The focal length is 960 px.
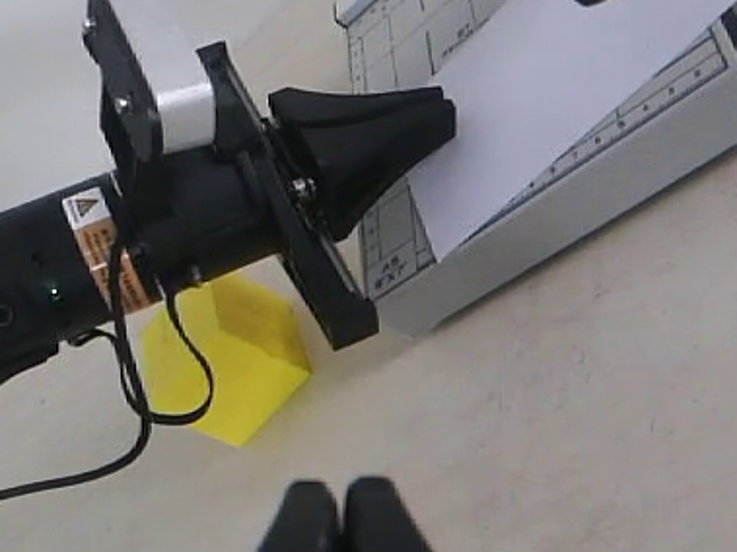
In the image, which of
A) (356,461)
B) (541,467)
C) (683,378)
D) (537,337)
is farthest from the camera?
(356,461)

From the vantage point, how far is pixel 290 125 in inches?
14.56

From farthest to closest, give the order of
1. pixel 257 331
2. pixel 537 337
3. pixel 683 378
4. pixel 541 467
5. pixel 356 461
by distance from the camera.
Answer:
pixel 257 331, pixel 356 461, pixel 537 337, pixel 541 467, pixel 683 378

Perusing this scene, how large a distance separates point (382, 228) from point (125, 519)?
0.26 metres

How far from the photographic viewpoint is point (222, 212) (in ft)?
1.17

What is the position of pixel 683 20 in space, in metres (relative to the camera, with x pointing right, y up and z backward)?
(0.103, 0.084, -0.321)

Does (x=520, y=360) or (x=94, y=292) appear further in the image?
(x=520, y=360)

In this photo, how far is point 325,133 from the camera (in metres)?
0.37

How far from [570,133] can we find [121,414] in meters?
0.40

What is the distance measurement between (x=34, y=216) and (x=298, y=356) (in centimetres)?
17.7

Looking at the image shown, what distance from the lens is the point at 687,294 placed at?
347 millimetres

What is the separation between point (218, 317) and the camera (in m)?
0.47

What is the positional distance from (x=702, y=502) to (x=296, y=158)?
0.624ft

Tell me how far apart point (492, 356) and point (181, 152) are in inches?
6.07

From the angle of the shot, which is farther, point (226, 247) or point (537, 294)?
point (537, 294)

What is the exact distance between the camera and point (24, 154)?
32.46 inches

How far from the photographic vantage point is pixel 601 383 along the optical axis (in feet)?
1.17

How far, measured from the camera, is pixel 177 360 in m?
0.47

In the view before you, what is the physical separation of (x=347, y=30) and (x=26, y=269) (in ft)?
0.86

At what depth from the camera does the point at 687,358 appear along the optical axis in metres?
0.34

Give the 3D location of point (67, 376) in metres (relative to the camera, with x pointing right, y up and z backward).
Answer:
(-0.230, -0.076, -0.725)

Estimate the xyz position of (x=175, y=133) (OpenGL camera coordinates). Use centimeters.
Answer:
(-6.5, 4.8, -32.4)
